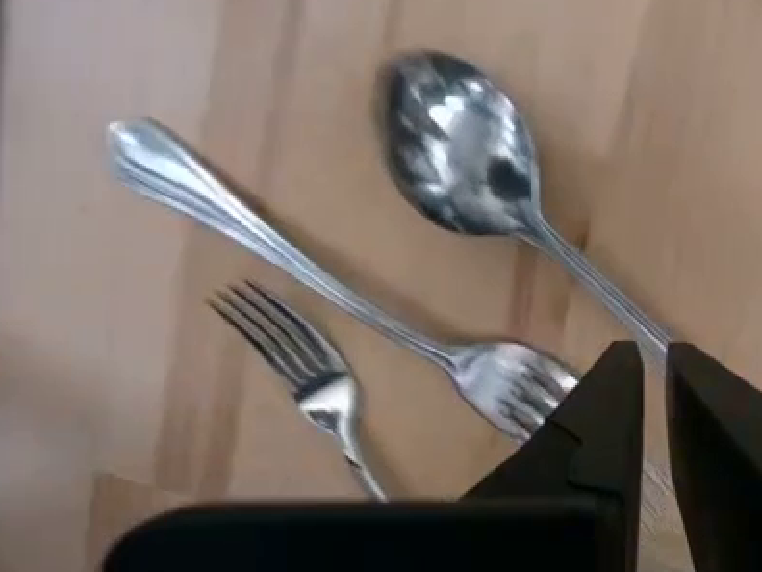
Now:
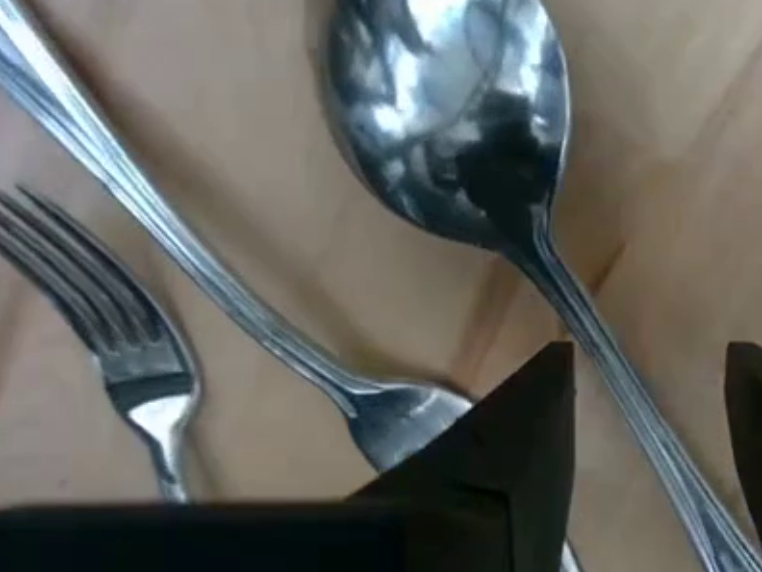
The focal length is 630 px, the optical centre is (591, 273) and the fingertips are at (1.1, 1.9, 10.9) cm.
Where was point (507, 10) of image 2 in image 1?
[486, 103]
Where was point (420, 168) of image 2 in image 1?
[460, 205]
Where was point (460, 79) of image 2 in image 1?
[470, 148]
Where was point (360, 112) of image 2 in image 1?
[422, 180]
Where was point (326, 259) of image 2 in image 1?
[420, 278]
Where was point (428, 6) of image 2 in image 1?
[442, 114]
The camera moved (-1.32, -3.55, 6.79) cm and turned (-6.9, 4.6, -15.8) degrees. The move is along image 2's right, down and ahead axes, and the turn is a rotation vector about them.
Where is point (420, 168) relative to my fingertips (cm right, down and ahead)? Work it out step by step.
In image 1: (460, 205)
Lens distortion: small
Corrected for the turn = (460, 205) rotated by (6.9, -4.6, 15.8) degrees = (438, 84)
Shift in y = 84 - 168 = -84 px
Pixels from centre = 84 - 273 = -189 px
Depth = (focal length * move down - pixels from centre * move ahead) / shift = (630 * (-3.55) - (-189) * 6.79) / (-84) = (-2236.5 - (-1283.31)) / (-84) = -953.19 / (-84) = 11.3 cm
Right of the camera = (x - centre x) * depth / focal length = (420 - 591) * 11.3 / 630 = -3.1 cm
Down from the camera = (y - centre y) * depth / focal length = (168 - 273) * 11.3 / 630 = -1.9 cm
Offset = (right, down, depth) - fingertips = (-3.1, -1.9, 11.3) - (1.1, 1.9, 10.9) = (-4.2, -3.8, 0.4) cm
Between the fingers? no
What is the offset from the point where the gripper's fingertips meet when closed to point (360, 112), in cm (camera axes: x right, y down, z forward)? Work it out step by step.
In image 1: (422, 180)
Lens distortion: small
Corrected for the turn = (422, 180) rotated by (6.9, -4.6, 15.8) degrees = (406, 46)
Shift in y = 46 - 112 = -66 px
Pixels from centre = 46 - 273 = -227 px
Depth = (focal length * move down - pixels from centre * move ahead) / shift = (630 * (-3.55) - (-227) * 6.79) / (-66) = (-2236.5 - (-1541.33)) / (-66) = -695.17 / (-66) = 10.5 cm
Right of the camera = (x - centre x) * depth / focal length = (360 - 591) * 10.5 / 630 = -3.9 cm
Down from the camera = (y - centre y) * depth / focal length = (112 - 273) * 10.5 / 630 = -2.7 cm
Offset = (right, down, depth) - fingertips = (-3.9, -2.7, 10.5) - (1.1, 1.9, 10.9) = (-5.0, -4.6, -0.4) cm
Between the fingers? no
